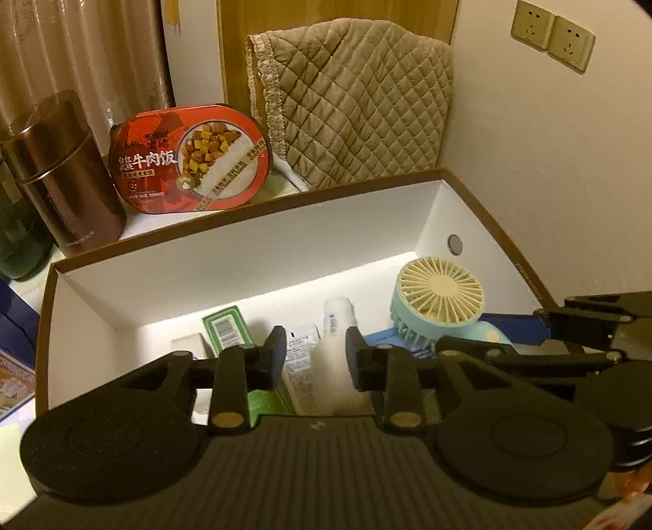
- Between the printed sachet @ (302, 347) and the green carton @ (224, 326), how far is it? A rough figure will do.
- 8cm
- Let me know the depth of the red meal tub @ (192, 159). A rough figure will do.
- 31cm
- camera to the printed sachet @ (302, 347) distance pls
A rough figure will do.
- 26cm
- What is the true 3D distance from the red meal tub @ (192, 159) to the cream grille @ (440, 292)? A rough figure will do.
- 29cm
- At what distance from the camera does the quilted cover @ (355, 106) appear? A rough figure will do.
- 43cm
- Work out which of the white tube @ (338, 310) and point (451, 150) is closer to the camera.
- the white tube @ (338, 310)
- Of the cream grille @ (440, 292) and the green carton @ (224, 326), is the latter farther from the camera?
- yes
